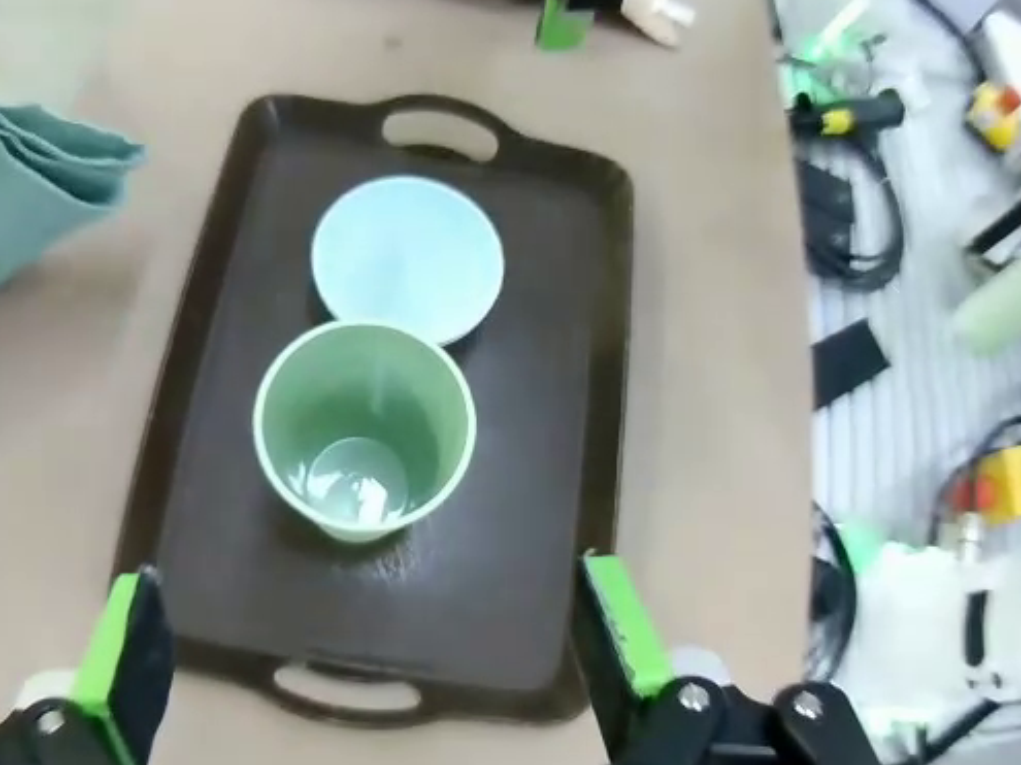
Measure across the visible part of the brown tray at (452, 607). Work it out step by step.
Physical span ≈ 28.5 cm
Opposite edges: (163, 368), (620, 449)
Span in pixels = √((620 − 163)² + (449 − 368)²) = 464 px
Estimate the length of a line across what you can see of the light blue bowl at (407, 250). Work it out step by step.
Physical span ≈ 11.4 cm
Opposite edges: (317, 232), (501, 279)
Span in pixels = √((501 − 317)² + (279 − 232)²) = 190 px
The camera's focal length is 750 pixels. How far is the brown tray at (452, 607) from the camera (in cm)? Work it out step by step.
Depth = focal length × physical span ÷ span in pixels = 750 × 28.5 ÷ 464 = 46.1 cm
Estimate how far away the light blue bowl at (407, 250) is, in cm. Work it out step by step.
Depth = focal length × physical span ÷ span in pixels = 750 × 11.4 ÷ 190 = 45.0 cm
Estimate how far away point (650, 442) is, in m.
0.48
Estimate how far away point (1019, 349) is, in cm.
73.1
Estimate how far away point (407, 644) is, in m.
0.42
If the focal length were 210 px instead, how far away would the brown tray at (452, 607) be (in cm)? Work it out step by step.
Depth = focal length × physical span ÷ span in pixels = 210 × 28.5 ÷ 464 = 12.9 cm
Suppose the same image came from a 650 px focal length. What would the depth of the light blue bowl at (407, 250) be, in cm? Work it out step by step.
Depth = focal length × physical span ÷ span in pixels = 650 × 11.4 ÷ 190 = 39.0 cm
